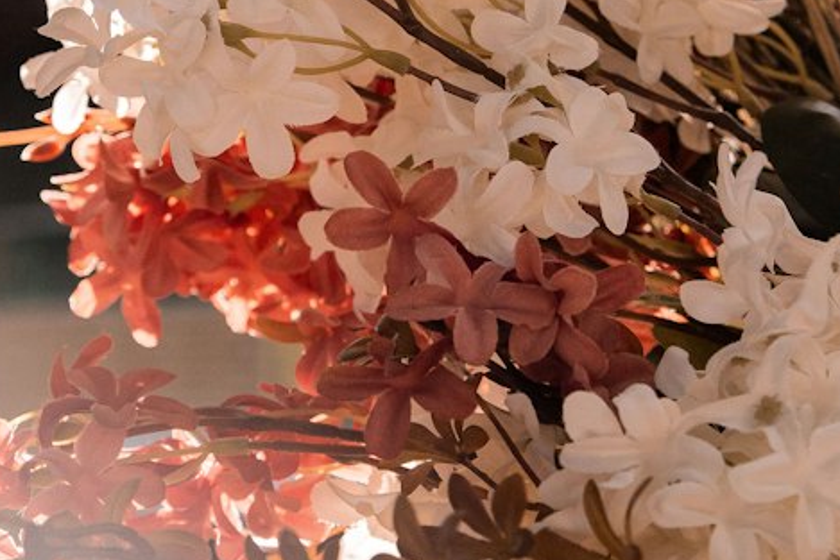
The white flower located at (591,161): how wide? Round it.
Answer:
4 cm
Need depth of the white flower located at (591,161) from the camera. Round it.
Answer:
77 cm
